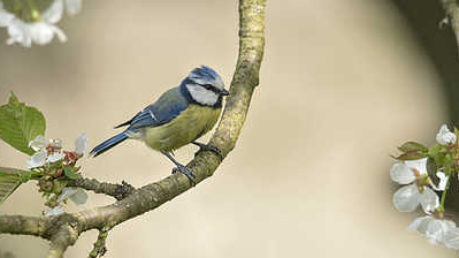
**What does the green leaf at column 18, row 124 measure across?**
about 1.4 inches

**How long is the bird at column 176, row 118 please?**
about 4.7 inches

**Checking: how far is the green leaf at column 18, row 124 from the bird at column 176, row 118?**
about 8.2 inches

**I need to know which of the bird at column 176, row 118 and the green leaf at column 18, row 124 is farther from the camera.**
the bird

